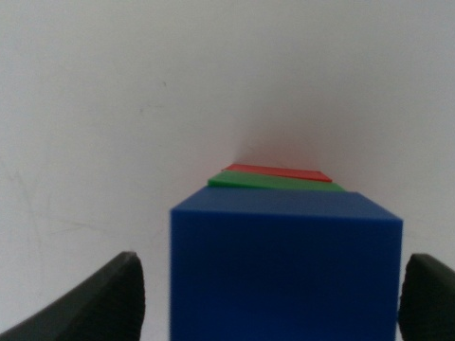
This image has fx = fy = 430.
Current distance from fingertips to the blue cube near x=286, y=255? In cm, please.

1.8 cm

